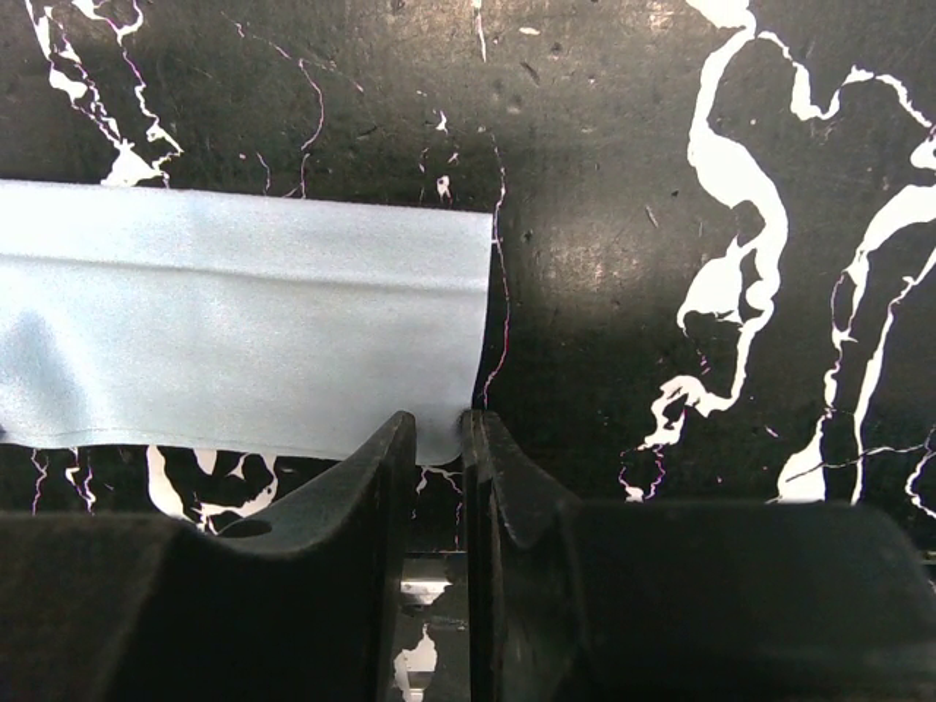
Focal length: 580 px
<question>Determine the left-right offset of the cloth at (236, 323) from the fingertips. No need to be exact.</question>
<answer>left 5 centimeters</answer>
